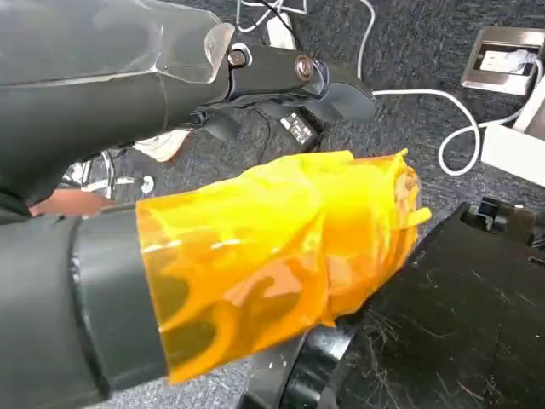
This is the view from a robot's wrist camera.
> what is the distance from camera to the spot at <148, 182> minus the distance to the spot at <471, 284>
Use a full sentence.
The range offset of the spot at <148, 182> beyond the spot at <471, 284> is 86.4 cm.
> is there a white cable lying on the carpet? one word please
yes
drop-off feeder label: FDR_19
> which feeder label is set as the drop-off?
it's FDR_19
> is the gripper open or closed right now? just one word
open
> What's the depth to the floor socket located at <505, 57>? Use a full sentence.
Along the camera's viewing axis, the floor socket located at <505, 57> is 62.8 cm out.
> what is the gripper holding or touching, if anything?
it doesn't seem to be holding anything, though its lower finger, wrapped in shiny see-through film, is right by a scuffed black surface.
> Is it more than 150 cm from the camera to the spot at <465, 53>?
nope
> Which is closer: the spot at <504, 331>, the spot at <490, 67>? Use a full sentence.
Out of the spot at <504, 331> and the spot at <490, 67>, closest to the camera is the spot at <504, 331>.
